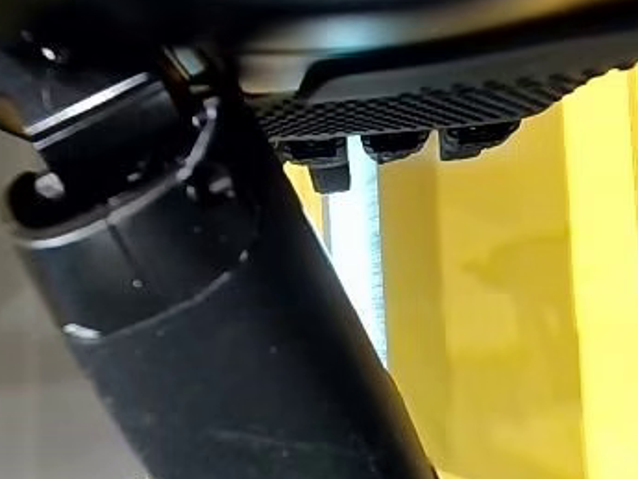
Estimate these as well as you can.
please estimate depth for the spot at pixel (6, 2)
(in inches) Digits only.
2.8
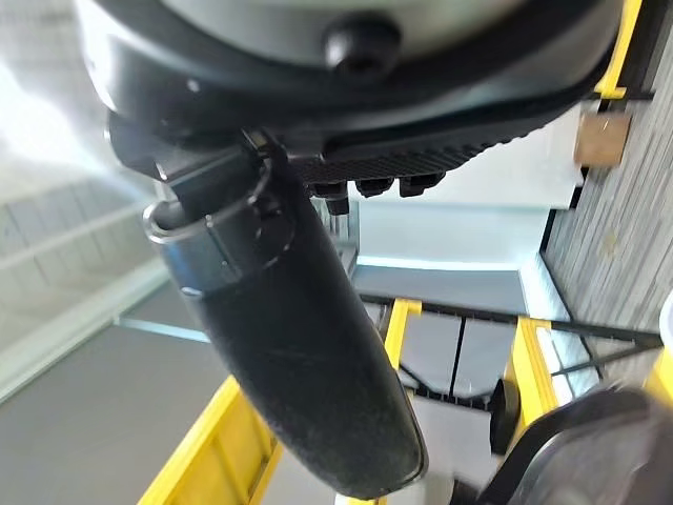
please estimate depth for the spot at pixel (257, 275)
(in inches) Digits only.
2.6
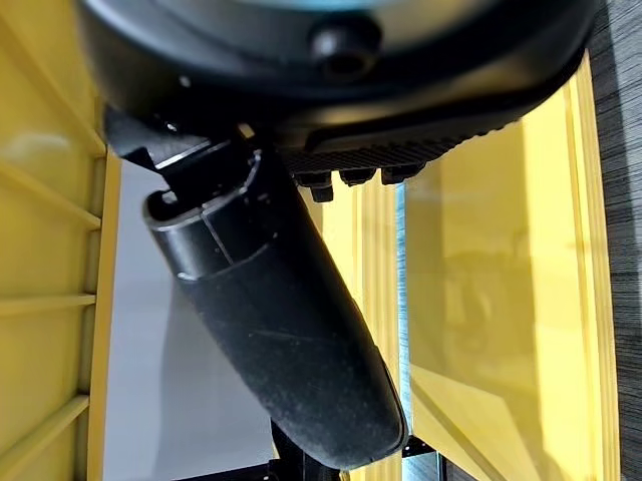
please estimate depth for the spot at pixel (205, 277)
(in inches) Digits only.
2.7
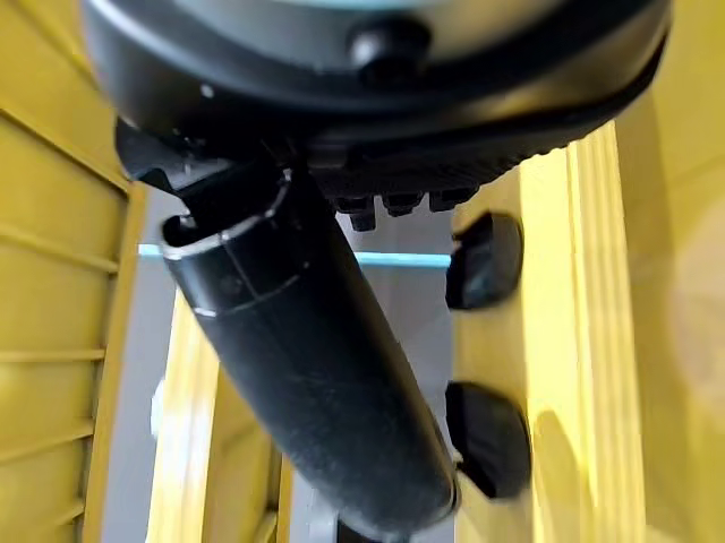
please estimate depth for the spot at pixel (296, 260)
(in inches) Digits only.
2.5
